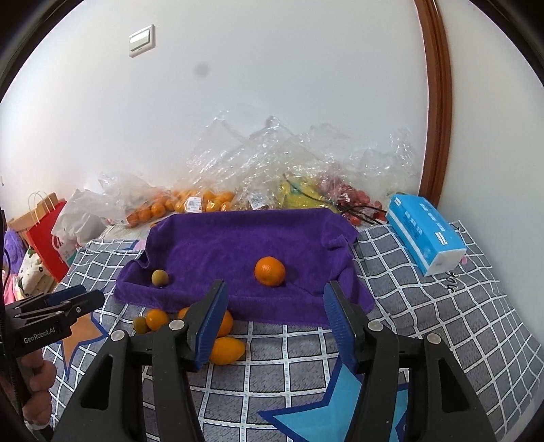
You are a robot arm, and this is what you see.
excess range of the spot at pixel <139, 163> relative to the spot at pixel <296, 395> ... 34.2 cm
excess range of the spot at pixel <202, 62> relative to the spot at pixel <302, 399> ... 20.5 cm
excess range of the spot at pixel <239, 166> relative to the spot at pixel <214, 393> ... 29.7 cm
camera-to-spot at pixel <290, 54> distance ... 35.8 cm
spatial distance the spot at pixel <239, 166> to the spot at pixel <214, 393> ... 43.7 cm
